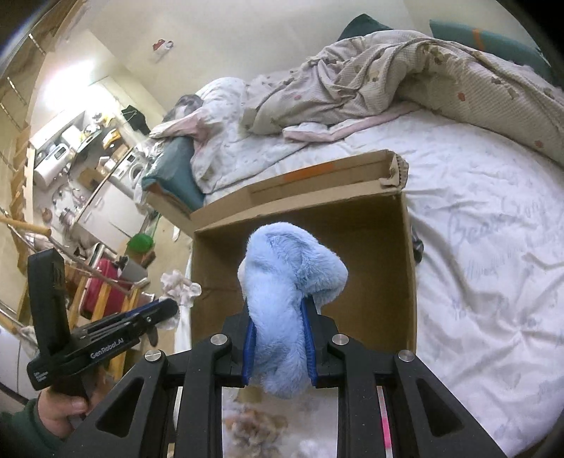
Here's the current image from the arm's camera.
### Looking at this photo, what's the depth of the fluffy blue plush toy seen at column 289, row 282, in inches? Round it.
The distance from the camera to the fluffy blue plush toy seen at column 289, row 282 is 4 in.

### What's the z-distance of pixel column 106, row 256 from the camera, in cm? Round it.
Looking through the camera, pixel column 106, row 256 is about 184 cm away.

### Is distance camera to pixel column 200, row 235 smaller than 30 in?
Yes

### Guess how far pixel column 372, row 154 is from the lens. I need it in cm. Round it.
Pixel column 372, row 154 is at a depth of 32 cm.

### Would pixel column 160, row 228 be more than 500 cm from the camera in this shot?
No

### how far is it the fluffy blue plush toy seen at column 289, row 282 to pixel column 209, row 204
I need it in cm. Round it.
The direct distance between the fluffy blue plush toy seen at column 289, row 282 and pixel column 209, row 204 works out to 28 cm.

